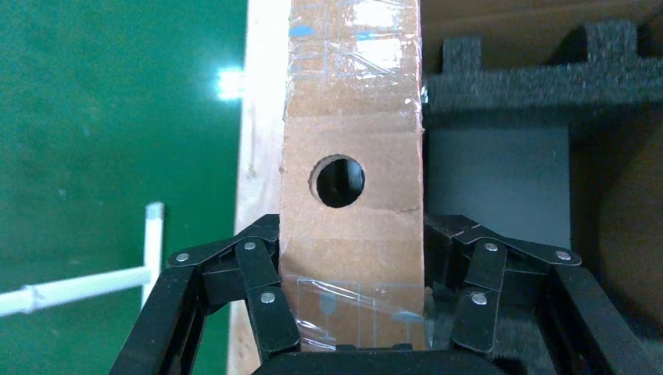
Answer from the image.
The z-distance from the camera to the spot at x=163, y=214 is 520 millimeters.
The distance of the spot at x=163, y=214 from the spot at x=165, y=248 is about 53 millimeters.
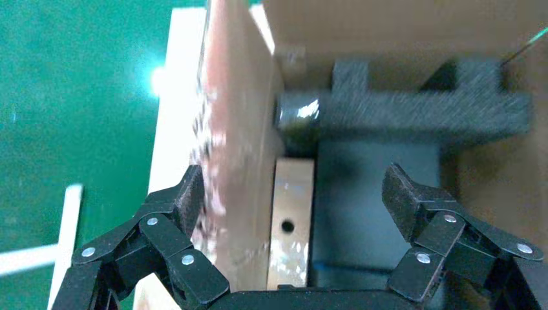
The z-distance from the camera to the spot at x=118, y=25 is 411 millimeters.
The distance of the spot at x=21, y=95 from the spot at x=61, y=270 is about 275 millimeters.
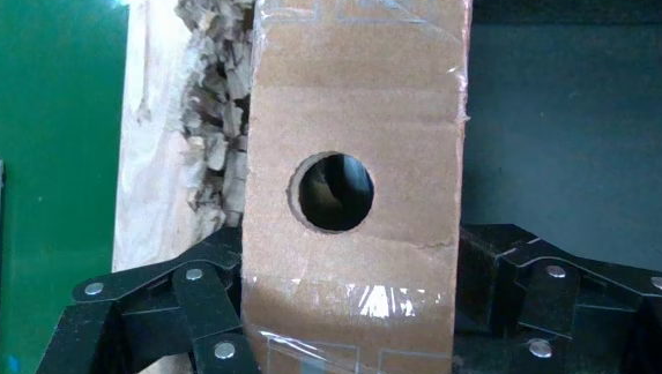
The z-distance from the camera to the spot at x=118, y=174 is 357 millimeters.
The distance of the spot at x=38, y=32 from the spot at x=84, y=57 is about 43 millimeters.
